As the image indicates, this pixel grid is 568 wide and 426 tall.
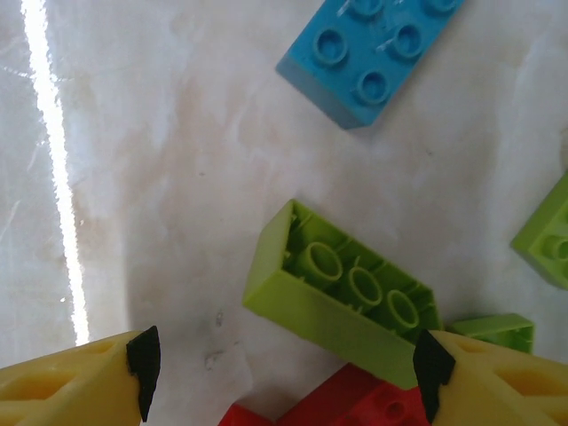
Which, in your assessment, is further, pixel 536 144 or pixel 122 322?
pixel 536 144

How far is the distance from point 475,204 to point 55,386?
0.471 feet

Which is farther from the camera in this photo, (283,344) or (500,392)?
(283,344)

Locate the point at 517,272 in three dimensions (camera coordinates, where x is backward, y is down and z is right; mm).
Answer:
(-146, 23, 99)

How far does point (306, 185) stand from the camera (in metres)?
0.120

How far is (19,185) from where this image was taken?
0.335ft

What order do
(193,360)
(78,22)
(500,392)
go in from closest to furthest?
(500,392)
(78,22)
(193,360)

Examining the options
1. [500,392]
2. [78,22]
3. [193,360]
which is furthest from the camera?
[193,360]

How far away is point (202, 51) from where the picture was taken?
0.106 meters

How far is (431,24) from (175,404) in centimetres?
15.0

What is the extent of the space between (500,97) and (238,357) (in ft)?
0.450

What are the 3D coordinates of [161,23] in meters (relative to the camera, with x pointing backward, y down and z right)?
(-0.102, -0.057, -0.036)

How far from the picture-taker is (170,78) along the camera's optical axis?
0.106 m

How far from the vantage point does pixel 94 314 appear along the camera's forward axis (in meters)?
0.113

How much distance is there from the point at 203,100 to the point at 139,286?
0.064m

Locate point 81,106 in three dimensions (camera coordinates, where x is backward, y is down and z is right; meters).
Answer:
(-0.102, -0.032, -0.060)

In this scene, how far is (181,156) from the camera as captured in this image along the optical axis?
11.0 centimetres

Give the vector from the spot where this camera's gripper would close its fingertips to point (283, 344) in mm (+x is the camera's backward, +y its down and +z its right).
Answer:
(-36, 12, -1)

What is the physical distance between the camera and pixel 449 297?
0.141 meters

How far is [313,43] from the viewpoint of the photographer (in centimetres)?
9.4

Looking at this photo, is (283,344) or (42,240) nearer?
(42,240)

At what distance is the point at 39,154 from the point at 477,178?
0.150 m

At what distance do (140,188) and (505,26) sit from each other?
0.459 feet

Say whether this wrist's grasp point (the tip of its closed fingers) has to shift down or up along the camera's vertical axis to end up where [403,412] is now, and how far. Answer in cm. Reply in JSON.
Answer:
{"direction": "down", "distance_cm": 3.6}

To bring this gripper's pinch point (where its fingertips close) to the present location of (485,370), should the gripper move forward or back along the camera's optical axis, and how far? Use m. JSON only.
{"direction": "back", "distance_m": 0.025}

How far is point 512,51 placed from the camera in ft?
0.418

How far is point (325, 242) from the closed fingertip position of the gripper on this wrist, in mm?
35
